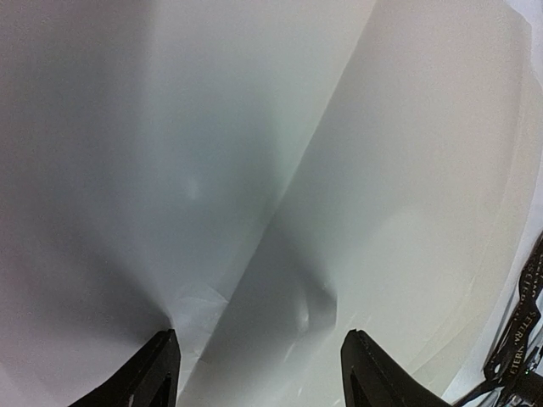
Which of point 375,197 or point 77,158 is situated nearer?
point 77,158

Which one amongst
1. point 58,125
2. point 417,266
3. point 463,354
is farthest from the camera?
point 463,354

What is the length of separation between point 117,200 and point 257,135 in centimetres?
4.9

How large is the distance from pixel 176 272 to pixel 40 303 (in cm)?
5.2

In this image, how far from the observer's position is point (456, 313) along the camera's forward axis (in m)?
0.17

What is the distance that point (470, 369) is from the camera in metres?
0.22

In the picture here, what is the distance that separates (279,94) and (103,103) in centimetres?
5.7

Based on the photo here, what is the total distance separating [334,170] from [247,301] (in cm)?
5.9

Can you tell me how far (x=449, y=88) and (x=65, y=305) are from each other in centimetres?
19.8

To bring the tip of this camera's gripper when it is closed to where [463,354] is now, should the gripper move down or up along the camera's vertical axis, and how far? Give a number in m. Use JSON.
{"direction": "down", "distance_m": 0.093}

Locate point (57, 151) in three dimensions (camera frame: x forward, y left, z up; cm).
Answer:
(7.1, 6.2, 1.4)

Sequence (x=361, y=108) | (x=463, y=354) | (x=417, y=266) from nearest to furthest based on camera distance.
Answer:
(x=361, y=108)
(x=417, y=266)
(x=463, y=354)

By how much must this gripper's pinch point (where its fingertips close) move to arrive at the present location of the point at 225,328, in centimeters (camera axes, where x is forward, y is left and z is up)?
(0.7, 1.5, 0.3)

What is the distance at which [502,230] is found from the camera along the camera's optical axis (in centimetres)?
17.9

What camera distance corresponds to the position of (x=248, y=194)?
9.5 cm

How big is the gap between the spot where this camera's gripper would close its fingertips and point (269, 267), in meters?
0.03

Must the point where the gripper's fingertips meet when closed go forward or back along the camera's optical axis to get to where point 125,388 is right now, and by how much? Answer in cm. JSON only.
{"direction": "back", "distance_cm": 3.8}

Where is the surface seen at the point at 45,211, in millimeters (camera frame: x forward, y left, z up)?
(72, 68, -4)

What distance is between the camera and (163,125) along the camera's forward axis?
0.268 feet

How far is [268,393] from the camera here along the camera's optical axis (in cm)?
11.5

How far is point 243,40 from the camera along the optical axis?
0.09 m

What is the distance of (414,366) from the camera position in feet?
0.53

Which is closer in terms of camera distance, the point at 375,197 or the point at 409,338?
the point at 375,197

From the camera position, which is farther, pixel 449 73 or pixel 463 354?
pixel 463 354

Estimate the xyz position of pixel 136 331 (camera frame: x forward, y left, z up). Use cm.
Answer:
(8.8, 4.5, -4.7)

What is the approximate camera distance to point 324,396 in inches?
5.09
